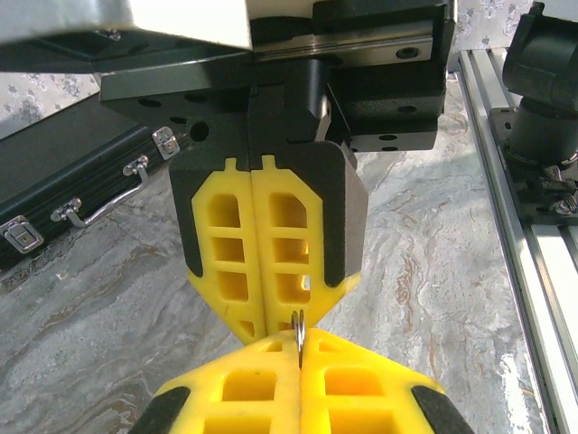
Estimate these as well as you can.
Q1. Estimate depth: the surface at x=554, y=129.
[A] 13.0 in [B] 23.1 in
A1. [A]

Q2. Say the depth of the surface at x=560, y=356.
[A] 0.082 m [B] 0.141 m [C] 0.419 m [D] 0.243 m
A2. [D]

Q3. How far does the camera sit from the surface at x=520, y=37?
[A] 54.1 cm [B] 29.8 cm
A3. [B]

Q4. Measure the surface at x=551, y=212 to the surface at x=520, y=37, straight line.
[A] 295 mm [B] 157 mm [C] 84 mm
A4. [B]

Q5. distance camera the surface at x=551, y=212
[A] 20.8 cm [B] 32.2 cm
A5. [B]

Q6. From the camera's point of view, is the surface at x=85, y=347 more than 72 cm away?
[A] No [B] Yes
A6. [A]

